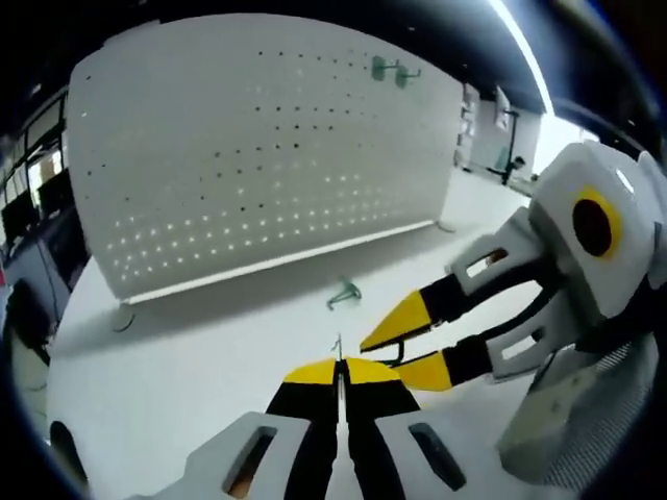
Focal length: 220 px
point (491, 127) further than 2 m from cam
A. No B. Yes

B.

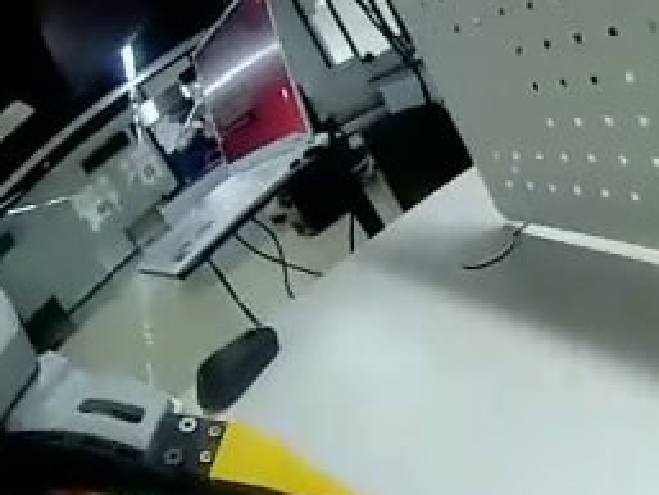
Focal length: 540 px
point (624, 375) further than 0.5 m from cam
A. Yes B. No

B.

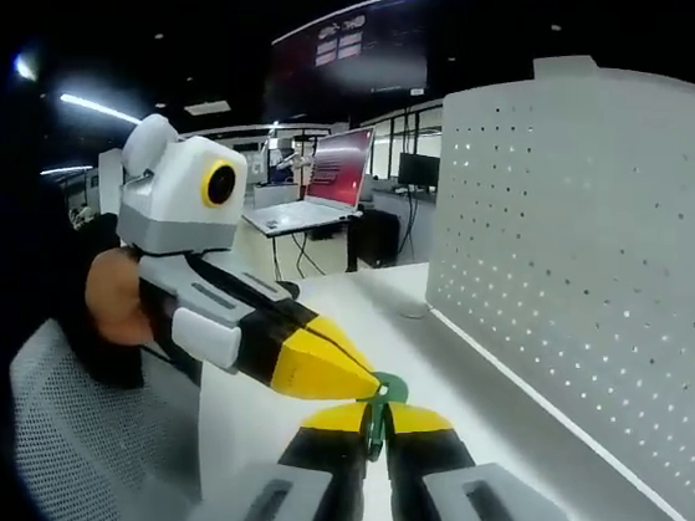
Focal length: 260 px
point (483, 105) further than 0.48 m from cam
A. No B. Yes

A.

